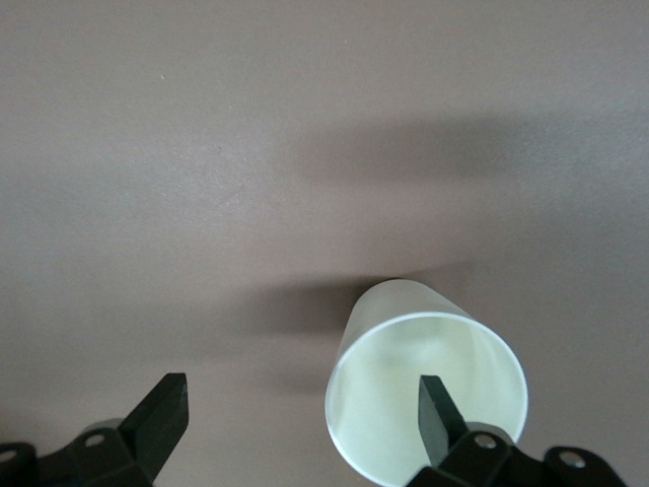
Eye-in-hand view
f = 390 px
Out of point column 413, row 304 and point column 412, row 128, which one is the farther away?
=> point column 412, row 128
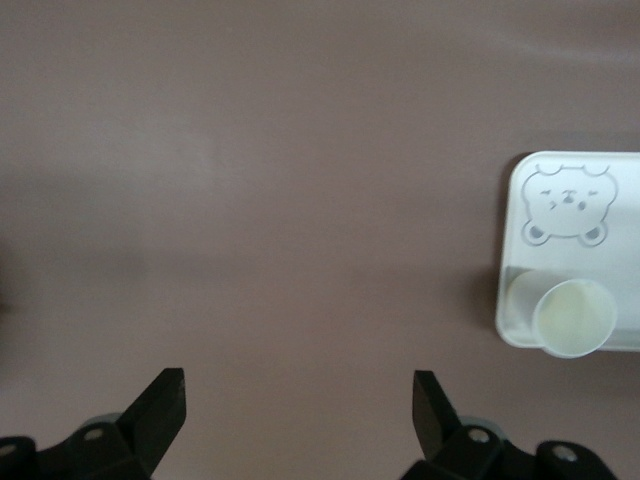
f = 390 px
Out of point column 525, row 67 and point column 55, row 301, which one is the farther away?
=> point column 55, row 301
